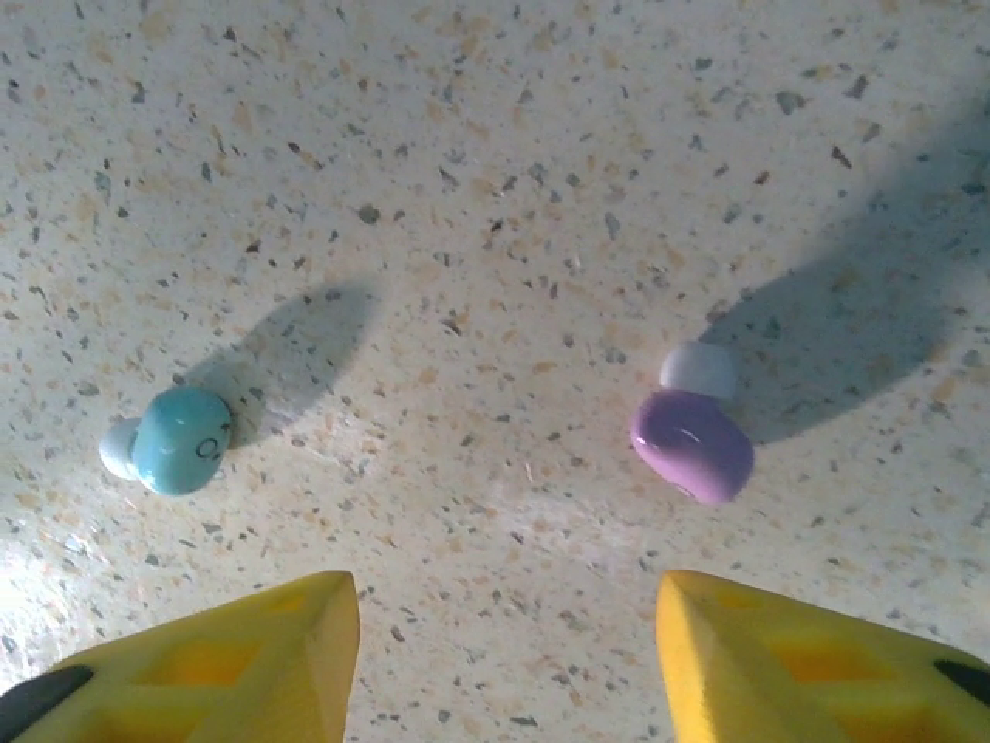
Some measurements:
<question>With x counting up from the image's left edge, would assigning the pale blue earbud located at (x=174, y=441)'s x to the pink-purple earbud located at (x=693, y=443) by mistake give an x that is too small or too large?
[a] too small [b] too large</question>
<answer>a</answer>
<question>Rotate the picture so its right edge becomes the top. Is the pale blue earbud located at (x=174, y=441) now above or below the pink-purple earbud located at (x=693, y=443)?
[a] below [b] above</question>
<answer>a</answer>
